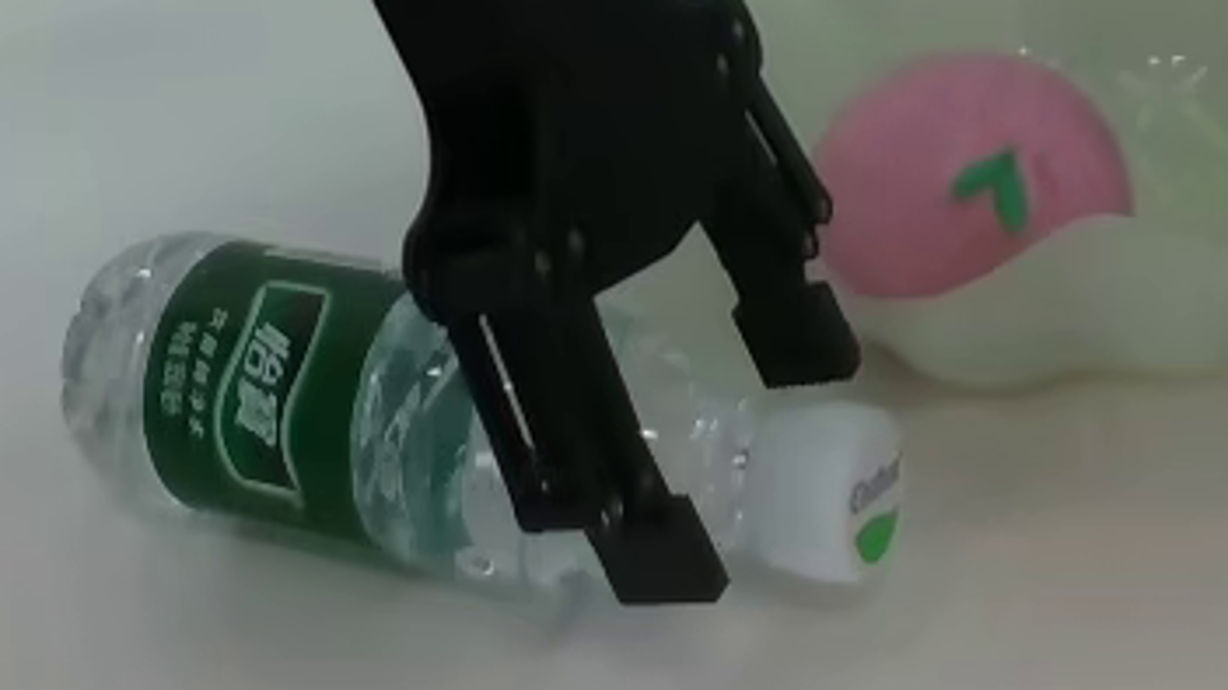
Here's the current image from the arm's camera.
Q: Hey, how wide's the white cap in cm? Round it. Answer in JSON.
A: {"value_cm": 3}
Q: What's the distance to the white cap from the camera position in cm? Round it. Answer in JSON.
A: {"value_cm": 38}
Q: Estimate the distance between the camera and the bottle. Use cm. Round it. Answer in JSON.
A: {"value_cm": 42}
